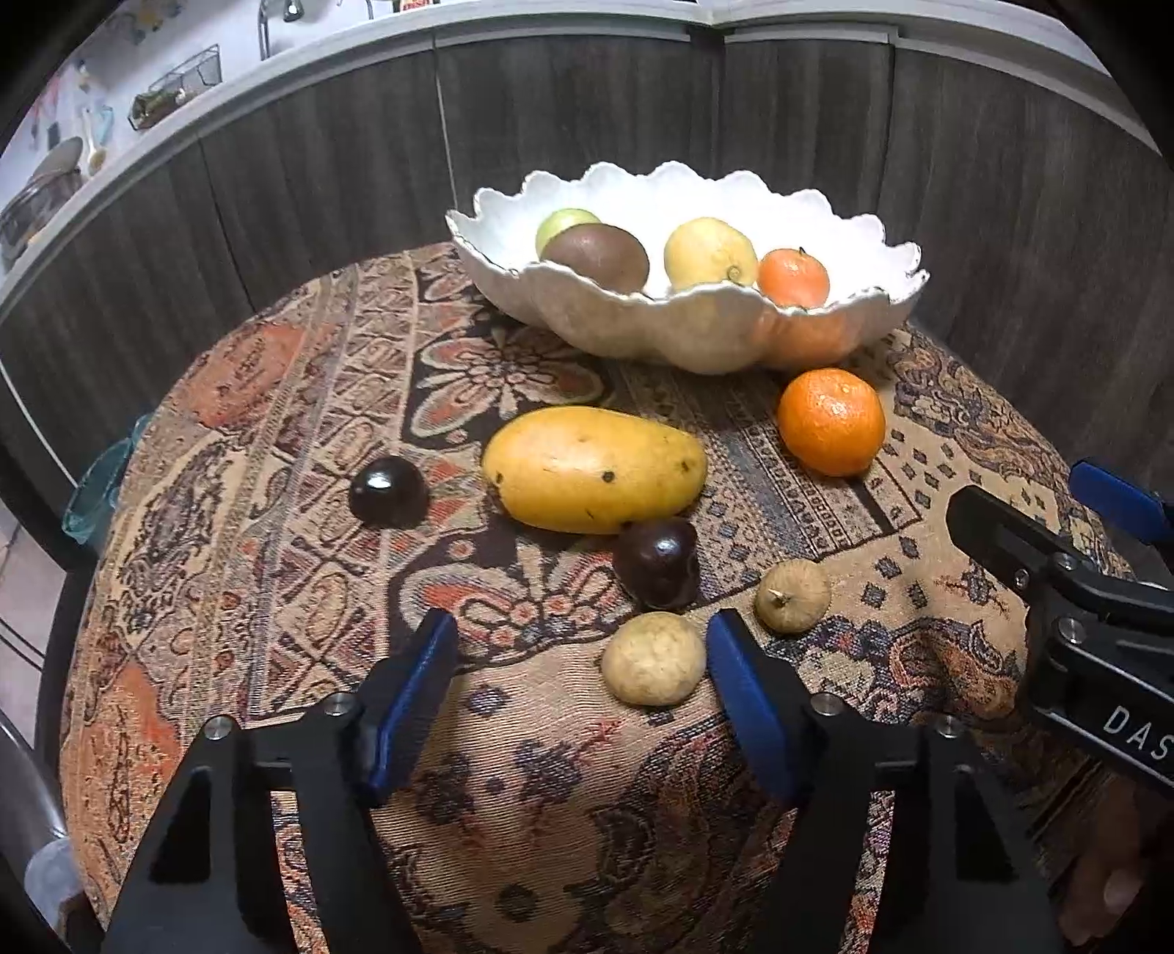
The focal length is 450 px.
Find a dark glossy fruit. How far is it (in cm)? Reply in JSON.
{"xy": [657, 561], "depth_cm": 12.0}
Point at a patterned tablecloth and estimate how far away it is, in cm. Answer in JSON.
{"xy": [293, 587], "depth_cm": 13.9}
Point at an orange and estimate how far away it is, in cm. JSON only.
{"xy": [832, 420], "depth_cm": 14.5}
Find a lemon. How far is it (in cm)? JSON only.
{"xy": [708, 253], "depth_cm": 20.3}
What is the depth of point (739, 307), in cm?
13.5
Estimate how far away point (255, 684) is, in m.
0.113
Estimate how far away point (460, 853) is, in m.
0.086
